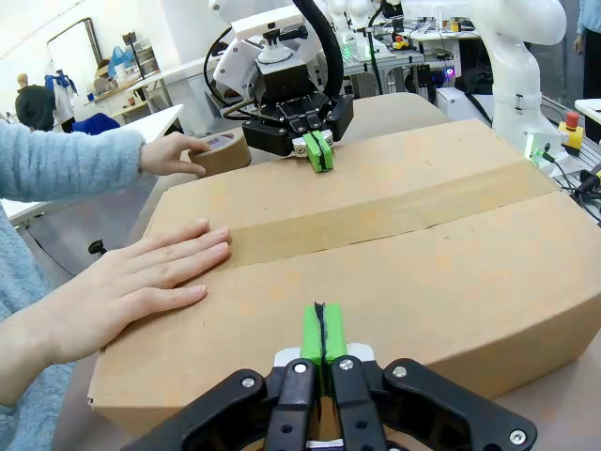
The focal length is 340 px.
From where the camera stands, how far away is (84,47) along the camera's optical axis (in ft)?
11.892

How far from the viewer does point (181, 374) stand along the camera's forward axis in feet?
0.535

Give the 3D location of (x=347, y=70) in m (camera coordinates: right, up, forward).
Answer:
(0.302, 0.981, 1.927)

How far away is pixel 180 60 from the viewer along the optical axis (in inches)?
122.47

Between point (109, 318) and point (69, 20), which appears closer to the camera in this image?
point (109, 318)

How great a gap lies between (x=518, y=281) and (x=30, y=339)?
11.82 inches

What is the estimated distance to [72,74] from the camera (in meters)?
3.805

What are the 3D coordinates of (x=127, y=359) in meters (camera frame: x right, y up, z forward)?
(-0.105, -0.079, 0.180)

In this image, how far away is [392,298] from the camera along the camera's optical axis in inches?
6.82

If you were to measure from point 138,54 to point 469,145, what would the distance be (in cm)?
451.7

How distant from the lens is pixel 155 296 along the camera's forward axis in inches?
8.06

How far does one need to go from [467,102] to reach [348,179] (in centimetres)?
186.0

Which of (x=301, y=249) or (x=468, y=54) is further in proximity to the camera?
(x=468, y=54)

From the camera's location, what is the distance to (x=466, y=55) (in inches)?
79.56

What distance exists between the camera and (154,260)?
0.232 m

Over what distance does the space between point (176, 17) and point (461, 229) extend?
368.7cm

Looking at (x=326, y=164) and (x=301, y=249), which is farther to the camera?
(x=326, y=164)

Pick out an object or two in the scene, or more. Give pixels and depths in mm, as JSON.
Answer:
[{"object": "brown tape roll", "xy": [221, 149], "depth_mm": 556}]
